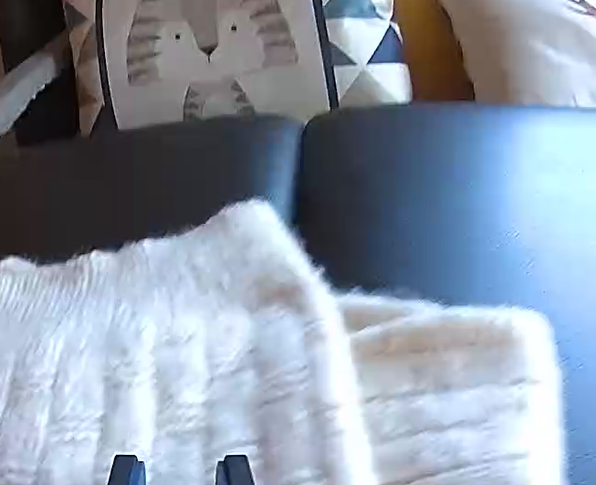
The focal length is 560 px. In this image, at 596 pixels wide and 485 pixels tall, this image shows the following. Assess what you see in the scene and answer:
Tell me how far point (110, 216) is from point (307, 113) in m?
0.496

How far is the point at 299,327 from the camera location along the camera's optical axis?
0.621ft

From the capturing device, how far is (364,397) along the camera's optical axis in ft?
0.537

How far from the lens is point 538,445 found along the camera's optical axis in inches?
5.71

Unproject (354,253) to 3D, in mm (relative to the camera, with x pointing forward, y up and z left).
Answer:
(268, -5, -27)

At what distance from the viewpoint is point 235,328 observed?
193 mm

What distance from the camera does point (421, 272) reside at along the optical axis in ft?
0.822

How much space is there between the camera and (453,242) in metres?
0.266

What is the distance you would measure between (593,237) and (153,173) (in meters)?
0.269

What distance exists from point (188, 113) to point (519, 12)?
50.2cm

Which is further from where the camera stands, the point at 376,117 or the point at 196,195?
the point at 376,117

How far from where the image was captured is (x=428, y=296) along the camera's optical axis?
0.238 metres

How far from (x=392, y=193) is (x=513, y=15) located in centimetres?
55.8

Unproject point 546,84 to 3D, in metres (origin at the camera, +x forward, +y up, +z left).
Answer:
(0.693, 0.218, -0.343)

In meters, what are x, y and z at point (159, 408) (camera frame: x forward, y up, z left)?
(0.163, -0.051, 0.042)

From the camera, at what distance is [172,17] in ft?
2.528

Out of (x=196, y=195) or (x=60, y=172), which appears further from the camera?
(x=60, y=172)

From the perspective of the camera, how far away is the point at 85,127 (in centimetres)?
82.5

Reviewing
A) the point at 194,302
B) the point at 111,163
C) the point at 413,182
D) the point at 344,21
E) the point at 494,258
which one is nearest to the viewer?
the point at 194,302

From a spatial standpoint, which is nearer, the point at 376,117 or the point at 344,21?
the point at 376,117

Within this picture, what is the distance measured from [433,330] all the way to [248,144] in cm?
23.2

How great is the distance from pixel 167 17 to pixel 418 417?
0.757m

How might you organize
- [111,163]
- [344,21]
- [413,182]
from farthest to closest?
[344,21]
[111,163]
[413,182]
